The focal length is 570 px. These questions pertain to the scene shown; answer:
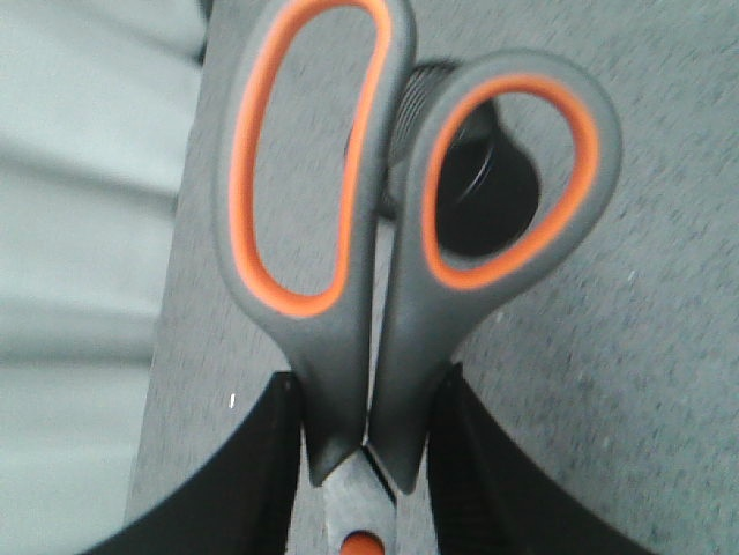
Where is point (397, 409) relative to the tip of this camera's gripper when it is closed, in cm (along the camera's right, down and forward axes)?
(0.6, -0.1, 0.2)

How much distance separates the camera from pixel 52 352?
0.450 metres

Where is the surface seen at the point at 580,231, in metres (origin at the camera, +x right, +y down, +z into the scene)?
(0.041, -0.004, 0.112)

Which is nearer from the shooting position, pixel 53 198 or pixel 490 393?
pixel 490 393

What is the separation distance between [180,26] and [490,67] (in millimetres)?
566

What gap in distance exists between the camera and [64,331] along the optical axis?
0.460m

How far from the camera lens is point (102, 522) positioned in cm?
48.3

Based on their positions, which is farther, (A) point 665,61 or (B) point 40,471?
(B) point 40,471

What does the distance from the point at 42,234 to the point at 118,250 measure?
0.211 ft

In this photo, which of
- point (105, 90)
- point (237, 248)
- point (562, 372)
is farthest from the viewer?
point (105, 90)

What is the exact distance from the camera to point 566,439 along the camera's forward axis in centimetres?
31.8

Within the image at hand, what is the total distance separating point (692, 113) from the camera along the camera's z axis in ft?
1.059

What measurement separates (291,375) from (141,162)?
0.453 m

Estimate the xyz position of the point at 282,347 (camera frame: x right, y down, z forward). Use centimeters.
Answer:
(-1.8, 1.9, 11.6)

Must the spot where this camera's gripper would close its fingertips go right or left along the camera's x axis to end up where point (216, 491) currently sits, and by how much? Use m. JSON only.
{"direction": "left", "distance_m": 0.019}

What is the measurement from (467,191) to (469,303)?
0.174 m

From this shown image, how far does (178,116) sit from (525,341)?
1.241 ft

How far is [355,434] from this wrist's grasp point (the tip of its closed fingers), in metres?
0.006

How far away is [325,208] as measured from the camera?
0.445 meters

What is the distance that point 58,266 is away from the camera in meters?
0.434

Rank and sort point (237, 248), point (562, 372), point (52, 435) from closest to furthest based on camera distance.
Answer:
1. point (237, 248)
2. point (562, 372)
3. point (52, 435)

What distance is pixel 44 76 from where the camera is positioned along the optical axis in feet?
1.405

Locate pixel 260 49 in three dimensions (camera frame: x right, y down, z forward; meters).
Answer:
(-0.020, -0.038, 0.105)

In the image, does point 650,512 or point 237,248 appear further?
point 650,512

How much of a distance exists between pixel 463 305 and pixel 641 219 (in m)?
0.251

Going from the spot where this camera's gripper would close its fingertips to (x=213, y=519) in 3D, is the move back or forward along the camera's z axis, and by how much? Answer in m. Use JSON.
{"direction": "back", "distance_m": 0.050}

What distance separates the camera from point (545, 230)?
11.2 centimetres
